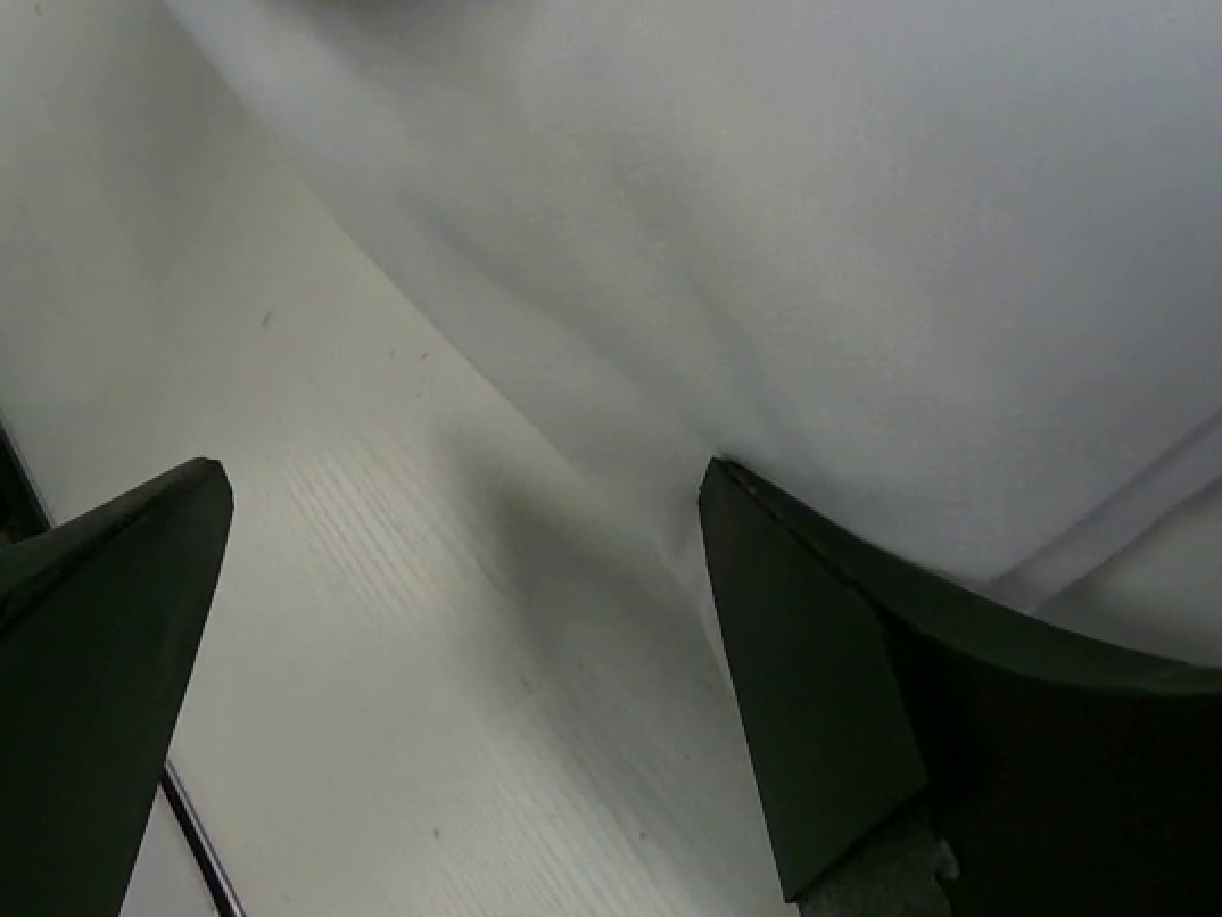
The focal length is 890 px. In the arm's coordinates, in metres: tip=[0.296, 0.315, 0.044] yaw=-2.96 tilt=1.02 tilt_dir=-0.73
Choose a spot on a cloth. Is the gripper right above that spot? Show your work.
Cloth: at (788, 149)
Where the gripper would land: (581, 456)
Gap right in the picture ≈ 0.040 m
Gap up in the picture ≈ 0.054 m
Picture right, in the arm's axes = (cos(yaw), sin(yaw)) = (cos(-2.96), sin(-2.96)) = (-0.984, -0.181)
Picture up, in the arm's axes = (-sin(yaw), cos(yaw)) = (0.181, -0.984)
Move = gap right * picture right + gap up * picture up = 0.040 * (-0.984, -0.181) + 0.054 * (0.181, -0.984) = (-0.030, -0.060) m
Target = tip + move = (0.296, 0.315) + (-0.030, -0.060) = (0.266, 0.255) m
Distance to move = sqrt((-0.030)^2 + (-0.060)^2) = 0.067 m
Lined up (within 0.02 m)? 0.067 >= 0.02, so no
